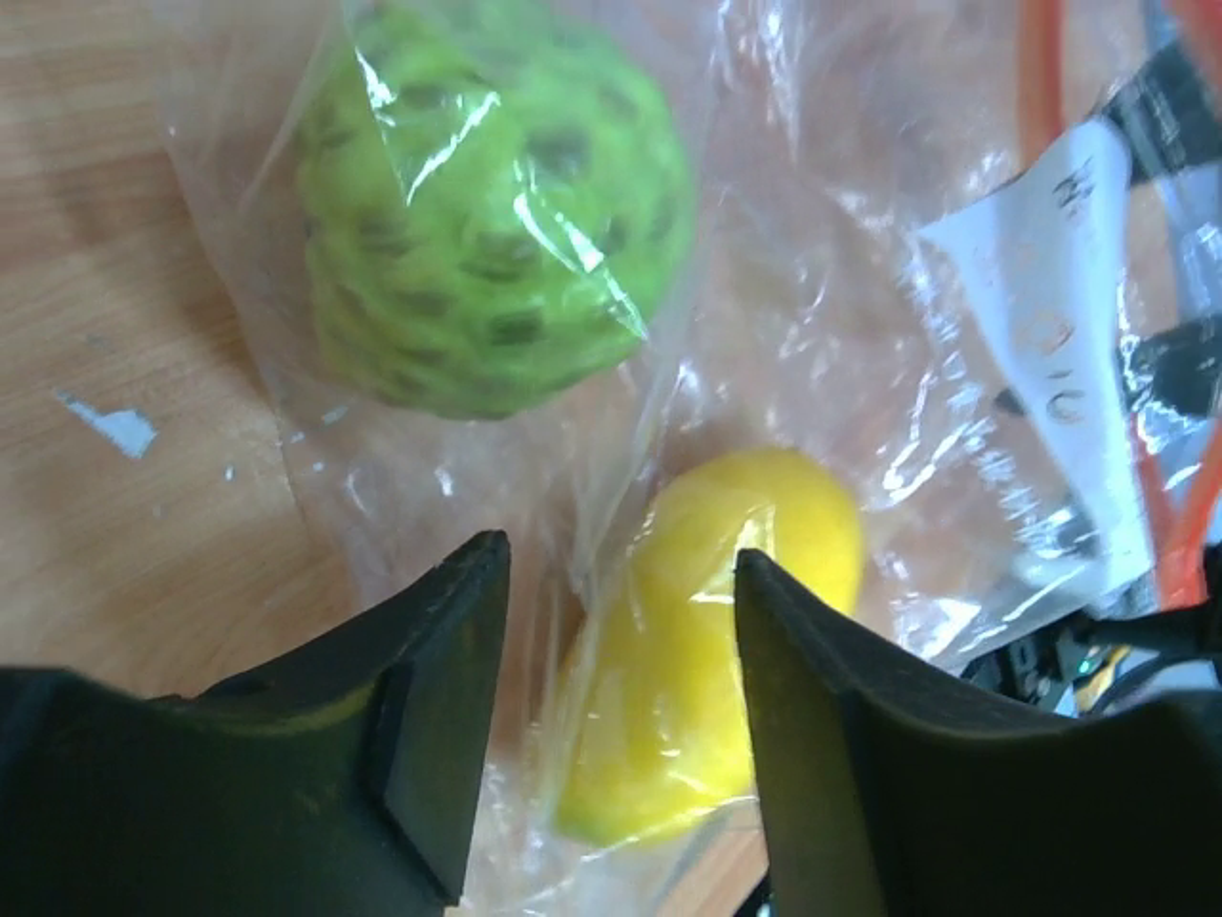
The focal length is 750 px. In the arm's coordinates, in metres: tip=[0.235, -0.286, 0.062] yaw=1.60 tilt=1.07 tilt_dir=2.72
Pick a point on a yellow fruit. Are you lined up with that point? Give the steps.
Yellow fruit: pixel (655, 755)
Going straight down, the gripper lands at: (490, 540)
Error right in the image: about 0.024 m
Error up in the image: about -0.048 m
Image right, in the arm's axes = (cos(yaw), sin(yaw)) = (cos(1.60), sin(1.60)) = (-0.029, 1.000)
Image up, in the arm's axes = (-sin(yaw), cos(yaw)) = (-1.000, -0.029)
Move = error right * image right + error up * image up = 0.024 * (-0.029, 1.000) + (-0.048) * (-1.000, -0.029) = (0.047, 0.025) m
Goal = tip + move = (0.235, -0.286) + (0.047, 0.025) = (0.282, -0.261) m
Distance to move = sqrt(0.047^2 + 0.025^2) = 0.053 m
Lined up (within 0.02 m)? 0.053 >= 0.02, so no
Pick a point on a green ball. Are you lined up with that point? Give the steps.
Green ball: pixel (499, 190)
Going straight down, the gripper lands at: (490, 540)
Error right in the image: about -0.037 m
Error up in the image: about 0.061 m
Image right, in the arm's axes = (cos(yaw), sin(yaw)) = (cos(1.60), sin(1.60)) = (-0.029, 1.000)
Image up, in the arm's axes = (-sin(yaw), cos(yaw)) = (-1.000, -0.029)
Move = error right * image right + error up * image up = -0.037 * (-0.029, 1.000) + 0.061 * (-1.000, -0.029) = (-0.060, -0.039) m
Goal = tip + move = (0.235, -0.286) + (-0.060, -0.039) = (0.175, -0.325) m
Distance to move = sqrt((-0.060)^2 + (-0.039)^2) = 0.072 m
Lined up (within 0.02 m)? 0.072 >= 0.02, so no
